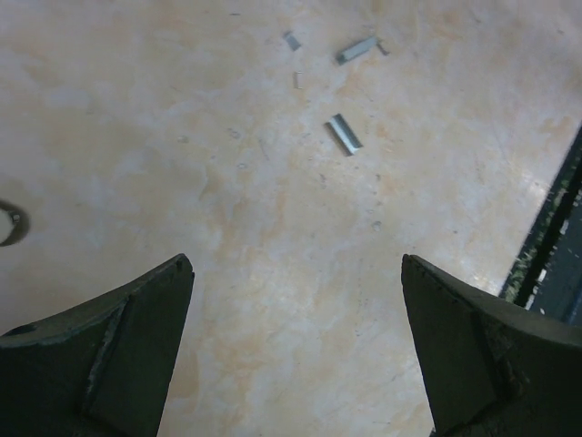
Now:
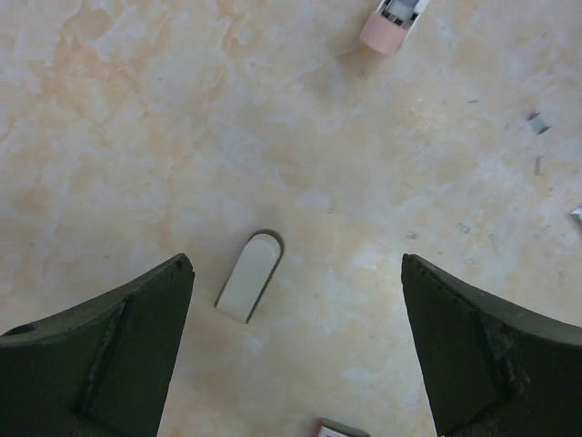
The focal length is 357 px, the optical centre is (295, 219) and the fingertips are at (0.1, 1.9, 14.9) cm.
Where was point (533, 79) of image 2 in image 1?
[286, 2]
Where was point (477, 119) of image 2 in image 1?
[240, 31]
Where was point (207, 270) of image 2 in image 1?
out of view
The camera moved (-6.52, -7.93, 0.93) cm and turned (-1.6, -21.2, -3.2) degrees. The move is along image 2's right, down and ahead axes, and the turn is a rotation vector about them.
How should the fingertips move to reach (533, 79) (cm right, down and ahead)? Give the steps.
Same point in image 1: (286, 2)
Lens distortion: small
Corrected for the turn = (286, 2) rotated by (1.6, 21.2, 3.2) degrees = (438, -24)
Shift in y = -24 − 79 = -103 px
Pixels from centre = -24 − 219 = -243 px
Depth = (focal length × move down − pixels from centre × move ahead) / shift = (357 × (-7.93) − (-243) × 0.93) / (-103) = (-2831.01 − (-225.99)) / (-103) = -2605.02 / (-103) = 25.3 cm
Right of the camera ≈ 17.2 cm
Down from the camera ≈ -10.0 cm
Offset = (right, down, depth) − fingertips = (17.2, -10.0, 25.3) − (0.1, 1.9, 14.9) = (17.1, -11.9, 10.4) cm
Between the fingers? no
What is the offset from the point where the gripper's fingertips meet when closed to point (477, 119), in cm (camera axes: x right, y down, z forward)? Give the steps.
Same point in image 1: (240, 31)
Lens distortion: small
Corrected for the turn = (240, 31) rotated by (1.6, 21.2, 3.2) degrees = (385, 15)
Shift in y = 15 − 119 = -104 px
Pixels from centre = 15 − 219 = -204 px
Depth = (focal length × move down − pixels from centre × move ahead) / shift = (357 × (-7.93) − (-204) × 0.93) / (-104) = (-2831.01 − (-189.72)) / (-104) = -2641.29 / (-104) = 25.4 cm
Right of the camera ≈ 13.1 cm
Down from the camera ≈ -7.2 cm
Offset = (right, down, depth) − fingertips = (13.1, -7.2, 25.4) − (0.1, 1.9, 14.9) = (13.0, -9.1, 10.5) cm
Between the fingers? no
